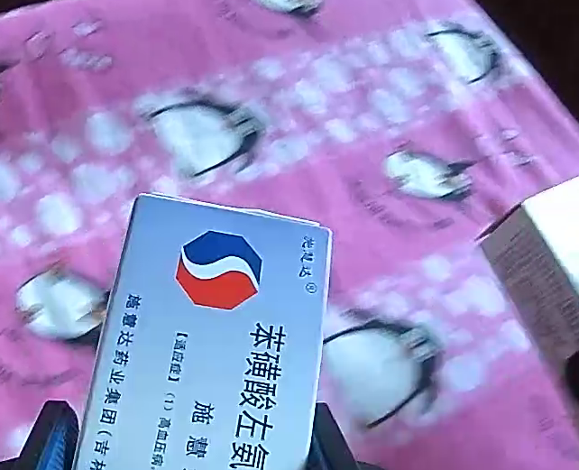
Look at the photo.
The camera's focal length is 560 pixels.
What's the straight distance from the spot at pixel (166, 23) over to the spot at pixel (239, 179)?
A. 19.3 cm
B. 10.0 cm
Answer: B. 10.0 cm
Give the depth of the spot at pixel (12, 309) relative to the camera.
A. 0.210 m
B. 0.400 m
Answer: A. 0.210 m
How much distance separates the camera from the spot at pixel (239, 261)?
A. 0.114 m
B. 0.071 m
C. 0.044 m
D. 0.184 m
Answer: A. 0.114 m
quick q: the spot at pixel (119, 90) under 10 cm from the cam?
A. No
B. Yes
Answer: A. No
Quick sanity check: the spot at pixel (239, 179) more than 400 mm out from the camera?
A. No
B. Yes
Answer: A. No
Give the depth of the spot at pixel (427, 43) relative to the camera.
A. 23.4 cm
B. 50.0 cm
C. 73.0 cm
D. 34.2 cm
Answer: D. 34.2 cm
